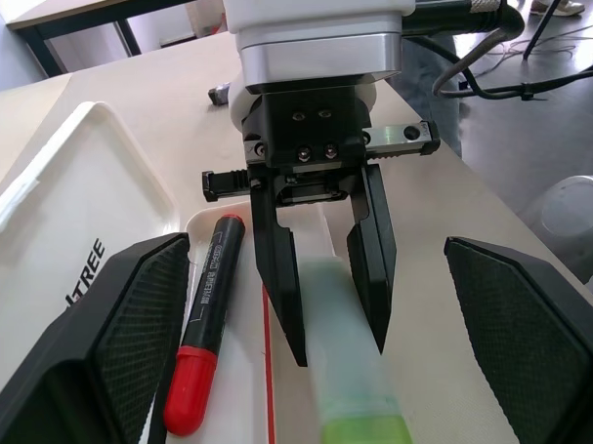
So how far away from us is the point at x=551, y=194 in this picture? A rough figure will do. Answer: 15 in
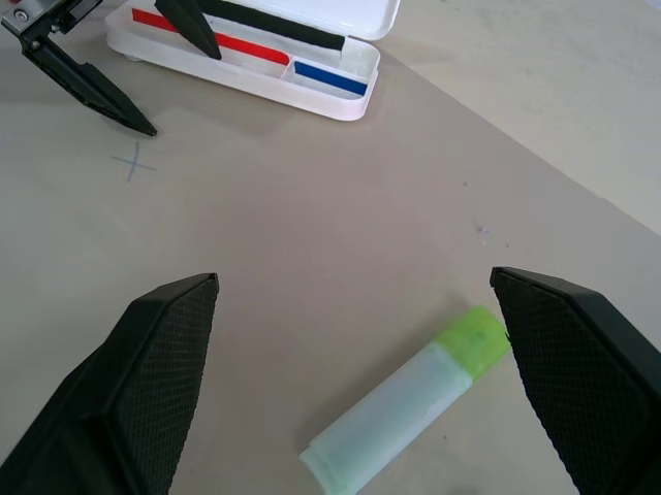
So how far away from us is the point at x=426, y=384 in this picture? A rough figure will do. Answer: 7 in
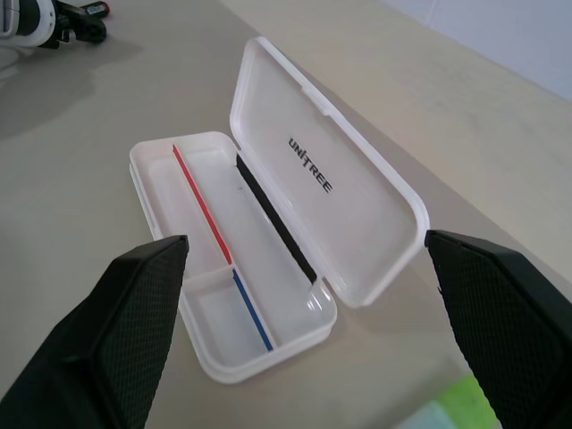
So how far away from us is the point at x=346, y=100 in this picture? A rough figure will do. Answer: 16 in
